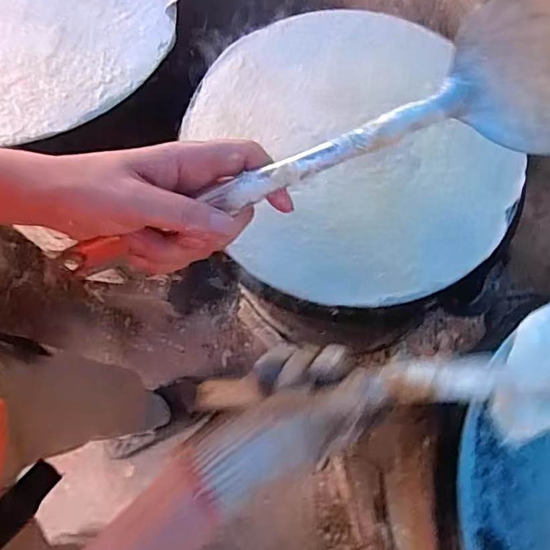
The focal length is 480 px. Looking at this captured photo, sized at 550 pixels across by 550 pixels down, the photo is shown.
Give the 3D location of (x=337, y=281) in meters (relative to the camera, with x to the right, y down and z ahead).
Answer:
(0.063, 0.004, 0.466)

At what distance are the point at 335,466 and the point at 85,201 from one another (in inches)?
41.39

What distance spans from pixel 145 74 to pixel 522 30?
1.478ft

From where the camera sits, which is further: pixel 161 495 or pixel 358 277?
pixel 358 277

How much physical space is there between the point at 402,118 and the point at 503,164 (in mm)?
287

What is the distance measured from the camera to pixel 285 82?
1.708 ft

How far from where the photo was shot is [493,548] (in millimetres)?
384

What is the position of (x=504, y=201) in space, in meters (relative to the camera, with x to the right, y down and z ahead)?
(0.243, -0.078, 0.473)

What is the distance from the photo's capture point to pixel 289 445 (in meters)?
0.318

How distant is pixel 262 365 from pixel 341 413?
0.069 meters

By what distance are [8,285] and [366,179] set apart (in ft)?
3.582

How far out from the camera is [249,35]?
1.801 feet

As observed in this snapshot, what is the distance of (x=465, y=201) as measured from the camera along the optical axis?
47.9 centimetres

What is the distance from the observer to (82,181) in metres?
0.260

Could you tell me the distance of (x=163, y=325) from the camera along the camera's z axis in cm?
132.9

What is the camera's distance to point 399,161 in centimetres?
48.8

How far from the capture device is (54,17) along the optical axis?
0.577 m

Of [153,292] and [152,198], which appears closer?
[152,198]

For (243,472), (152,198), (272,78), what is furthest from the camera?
(272,78)

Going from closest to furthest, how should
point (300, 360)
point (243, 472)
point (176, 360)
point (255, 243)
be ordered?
point (243, 472), point (300, 360), point (255, 243), point (176, 360)

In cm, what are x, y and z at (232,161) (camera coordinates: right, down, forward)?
(-2.3, -6.6, 27.2)

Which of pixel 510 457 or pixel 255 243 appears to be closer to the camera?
pixel 510 457

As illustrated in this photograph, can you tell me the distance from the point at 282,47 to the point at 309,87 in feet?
0.246
